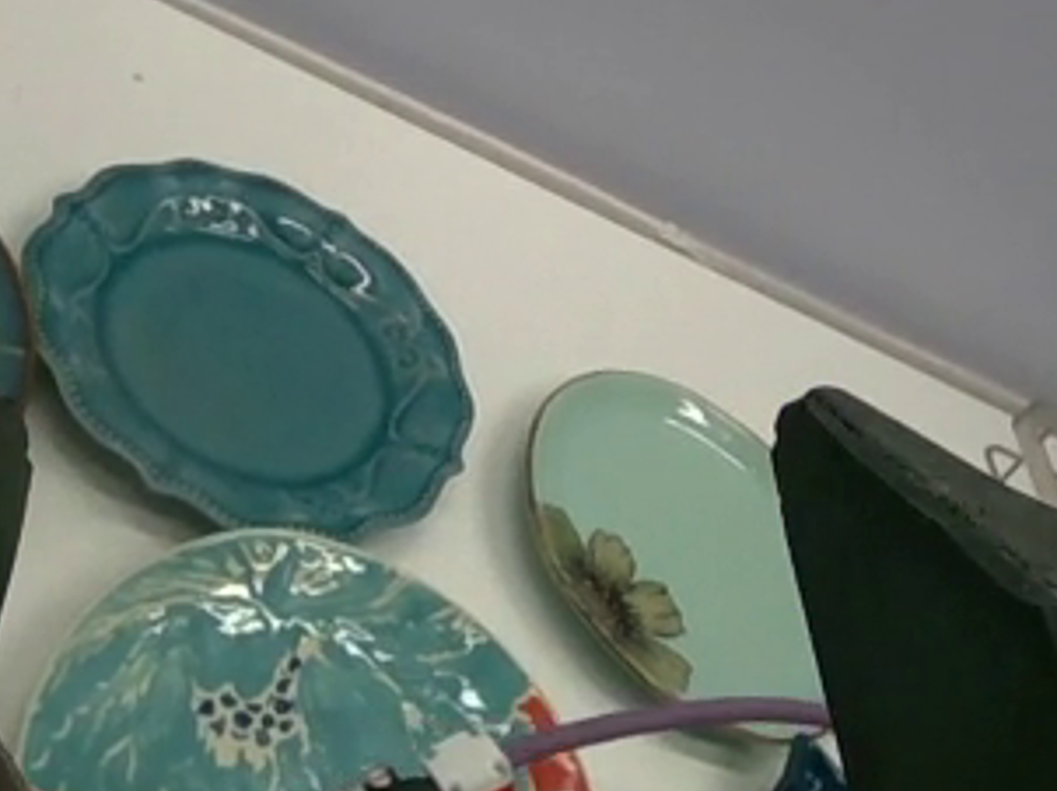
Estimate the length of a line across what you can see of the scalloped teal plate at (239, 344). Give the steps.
Physical size ~ 20.1 cm
Edge pixels: (56, 202), (433, 499)
Size in pixels = sqrt((433 - 56)**2 + (499 - 202)**2) = 480 px
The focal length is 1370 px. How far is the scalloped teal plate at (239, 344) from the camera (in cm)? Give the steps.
Distance = focal length * physical size / size in pixels = 1370 * 20.1 / 480 = 57.4 cm
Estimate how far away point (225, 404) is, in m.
0.566
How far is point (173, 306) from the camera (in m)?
0.589
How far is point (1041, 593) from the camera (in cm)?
8.9
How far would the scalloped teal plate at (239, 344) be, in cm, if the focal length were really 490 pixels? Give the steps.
Distance = focal length * physical size / size in pixels = 490 * 20.1 / 480 = 20.5 cm
